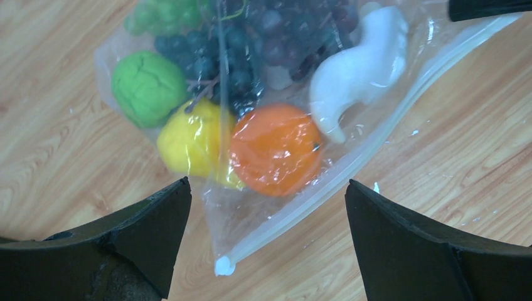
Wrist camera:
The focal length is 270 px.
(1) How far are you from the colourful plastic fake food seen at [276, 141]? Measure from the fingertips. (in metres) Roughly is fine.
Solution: 0.05
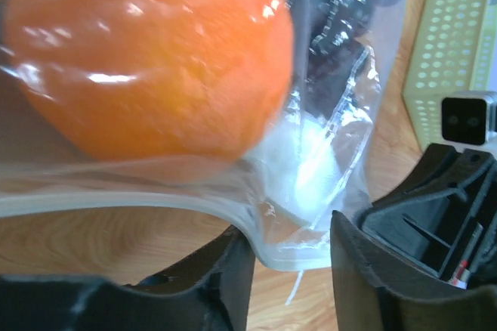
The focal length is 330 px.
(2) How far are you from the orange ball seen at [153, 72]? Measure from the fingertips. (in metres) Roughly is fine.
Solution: 0.08
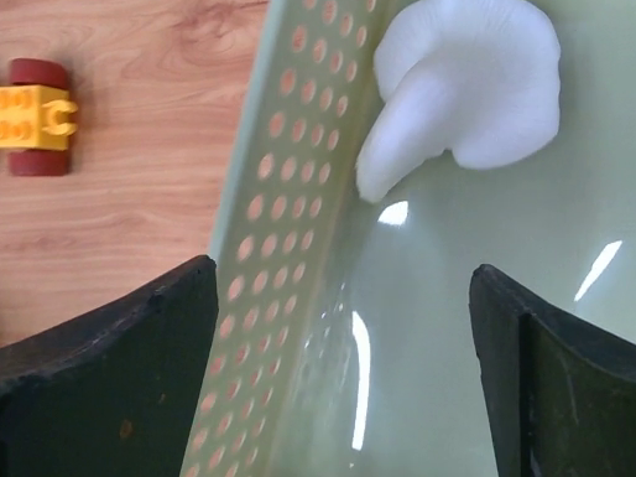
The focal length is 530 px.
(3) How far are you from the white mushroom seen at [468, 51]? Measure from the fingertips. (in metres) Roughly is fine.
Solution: 0.11
